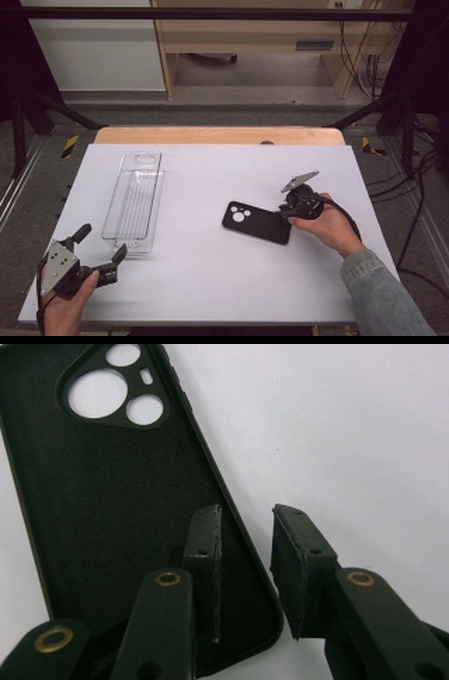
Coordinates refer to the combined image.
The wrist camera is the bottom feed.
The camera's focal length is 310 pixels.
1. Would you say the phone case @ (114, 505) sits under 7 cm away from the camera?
No
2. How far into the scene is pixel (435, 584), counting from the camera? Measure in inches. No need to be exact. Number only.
5
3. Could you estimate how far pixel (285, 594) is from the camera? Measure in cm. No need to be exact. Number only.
8
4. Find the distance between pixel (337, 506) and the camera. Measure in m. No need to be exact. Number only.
0.13
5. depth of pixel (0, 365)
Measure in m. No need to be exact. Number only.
0.15
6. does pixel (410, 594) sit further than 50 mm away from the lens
Yes
